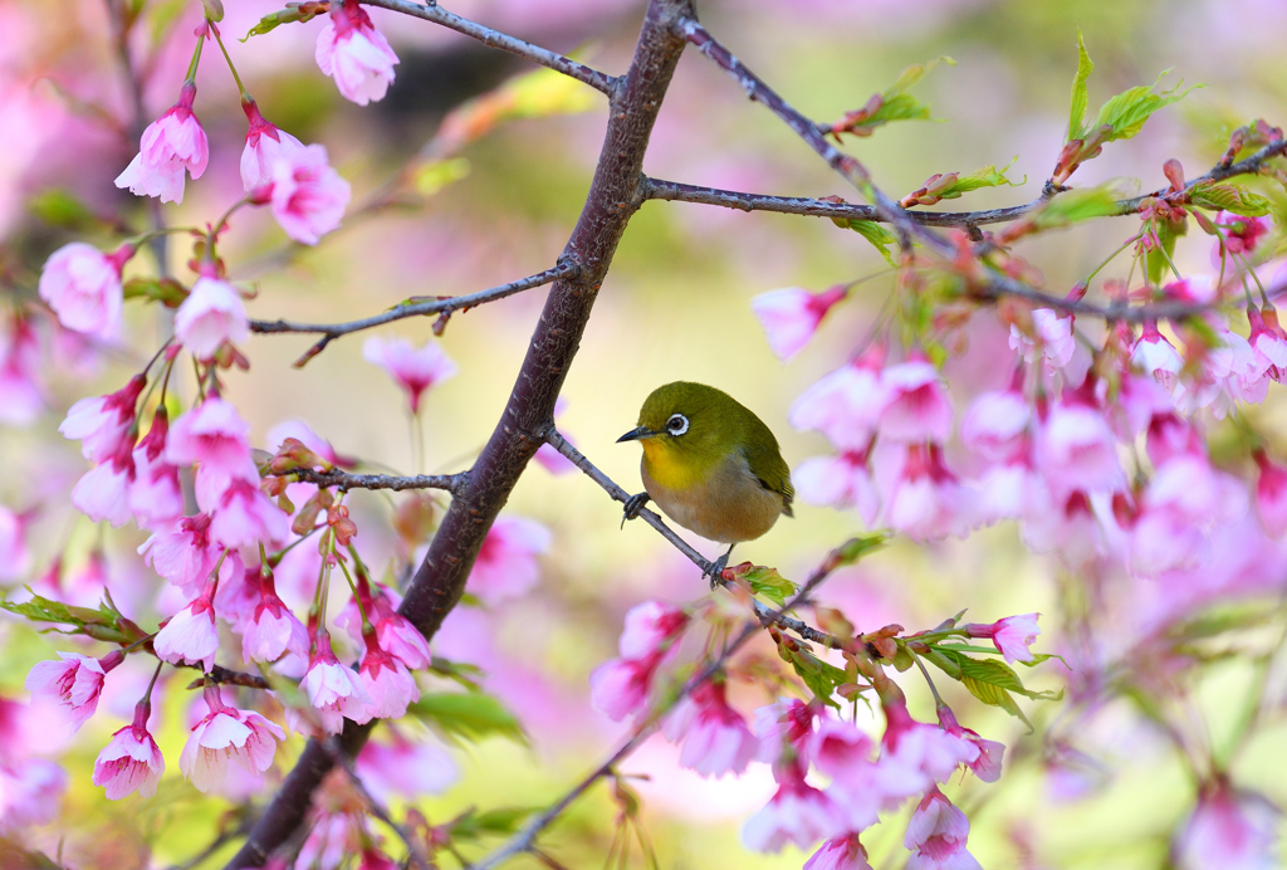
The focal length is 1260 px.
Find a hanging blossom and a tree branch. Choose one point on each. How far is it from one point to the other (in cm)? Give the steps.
Hanging blossom: at (169, 152), depth ≈ 41.6 cm
Tree branch: at (415, 309), depth ≈ 40.0 cm
Difference in the image plane ≈ 10.0 cm
Depth difference = 41.6 - 40.0 = 1.6 cm
Straight-line distance = √(difference in the image plane² + depth difference²) = √(10.0² + 1.6²) = 10.1 cm
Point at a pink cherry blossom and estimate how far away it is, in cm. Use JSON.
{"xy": [155, 479], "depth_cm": 42.2}
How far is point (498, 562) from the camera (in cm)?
55.7
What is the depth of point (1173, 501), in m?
0.358
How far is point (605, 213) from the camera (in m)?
0.426
